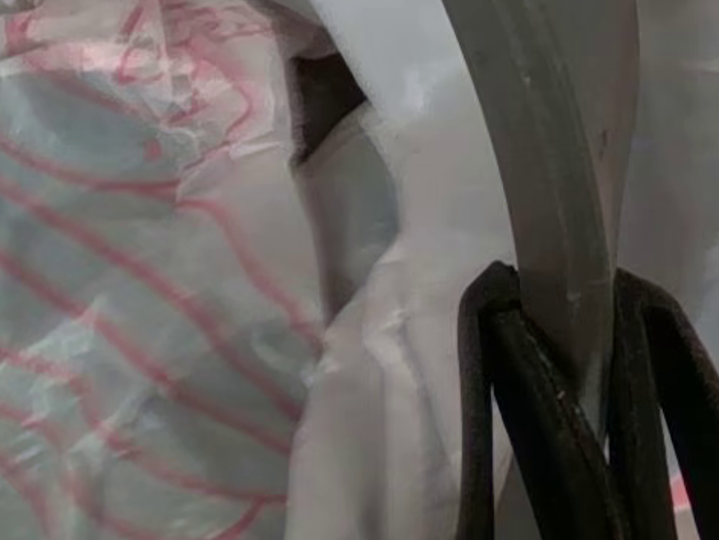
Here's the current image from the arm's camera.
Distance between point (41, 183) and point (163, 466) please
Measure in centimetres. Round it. Close to 6 cm.
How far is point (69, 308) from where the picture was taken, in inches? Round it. The camera is 8 in from point (69, 308).
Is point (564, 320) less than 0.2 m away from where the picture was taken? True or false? true
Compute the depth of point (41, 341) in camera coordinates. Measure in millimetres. 217 mm.
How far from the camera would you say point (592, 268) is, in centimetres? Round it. Point (592, 268) sits about 11 cm away.
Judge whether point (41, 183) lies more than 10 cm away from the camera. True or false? true
